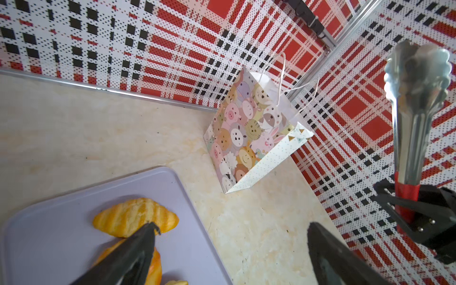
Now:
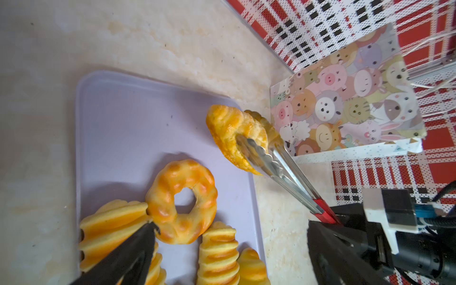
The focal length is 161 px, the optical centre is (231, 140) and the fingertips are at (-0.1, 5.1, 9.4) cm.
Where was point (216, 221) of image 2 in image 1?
[166, 283]
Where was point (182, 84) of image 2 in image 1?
[108, 179]
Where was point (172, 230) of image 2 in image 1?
out of view
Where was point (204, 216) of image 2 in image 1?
[148, 282]
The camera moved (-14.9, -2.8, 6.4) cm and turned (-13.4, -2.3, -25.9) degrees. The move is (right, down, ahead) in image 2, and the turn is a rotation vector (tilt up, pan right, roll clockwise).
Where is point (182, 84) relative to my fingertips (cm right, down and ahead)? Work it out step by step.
Match in image 1: (108, 179)
Lens distortion: small
With the camera's turn undone = (108, 179) rotated by (13.4, 2.3, 25.9) degrees = (120, 87)
Parallax in x = 120 - 182 = -62 px
Pixels from centre = 120 - 231 = -111 px
Depth = (focal length * move right - pixels from centre * move ahead) / parallax = (161 * (-14.9) - (-111) * 6.4) / (-62) = (-2398.9 - (-710.4)) / (-62) = -1688.5 / (-62) = 27.2 cm
Right of the camera ~ -8.3 cm
Down from the camera ~ -9.0 cm
Offset = (right, down, depth) - fingertips = (-8.3, -9.0, 27.2) - (-0.1, 5.1, 9.4) = (-8.2, -14.1, 17.8) cm
If I closed now, would that point be between the fingertips? no
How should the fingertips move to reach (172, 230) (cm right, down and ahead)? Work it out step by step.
Match in image 1: out of view, so can't triangulate
Depth by eye ~ 19.6 cm
Right of the camera ~ -7.2 cm
Down from the camera ~ 10.3 cm
Offset = (right, down, depth) - fingertips = (-7.2, 10.3, 19.6) - (-0.1, 5.1, 9.4) = (-7.1, 5.2, 10.2) cm
If I closed now, would that point be between the fingertips? no
